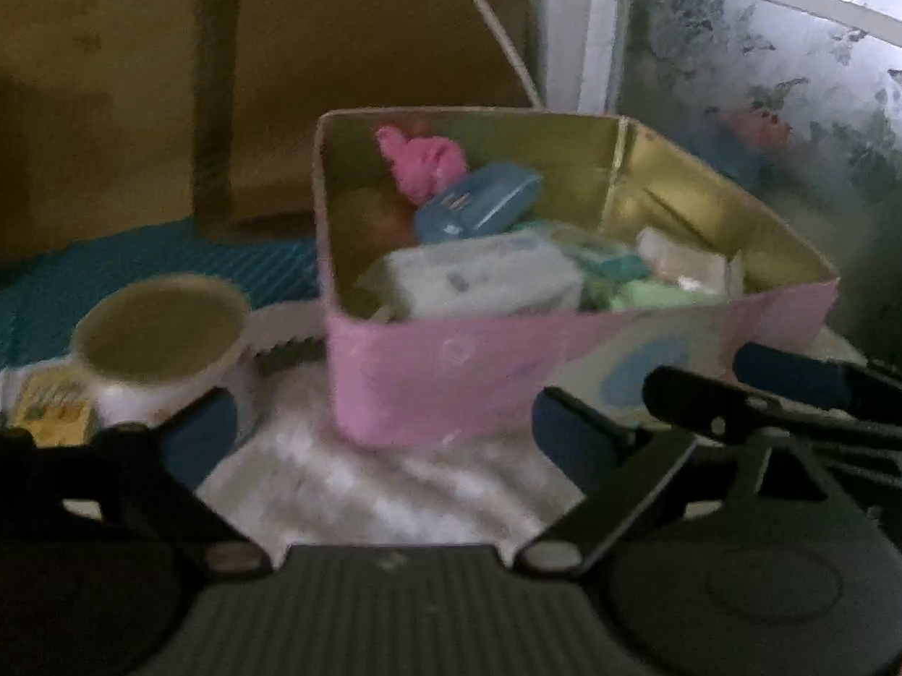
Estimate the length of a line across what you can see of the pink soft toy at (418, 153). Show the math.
Real size ≈ 5.1 cm
Opposite edges: (390, 172), (445, 137)
Size in the image = sqrt((445 - 390)^2 + (172 - 137)^2) = 65 px
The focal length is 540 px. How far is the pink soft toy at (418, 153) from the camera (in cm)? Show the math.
Depth = focal length * real size / size in the image = 540 * 5.1 / 65 = 42.4 cm
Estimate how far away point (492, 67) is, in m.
0.519
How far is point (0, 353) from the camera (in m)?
0.261
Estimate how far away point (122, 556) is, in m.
0.053
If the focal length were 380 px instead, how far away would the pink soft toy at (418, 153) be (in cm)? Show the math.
Depth = focal length * real size / size in the image = 380 * 5.1 / 65 = 29.8 cm
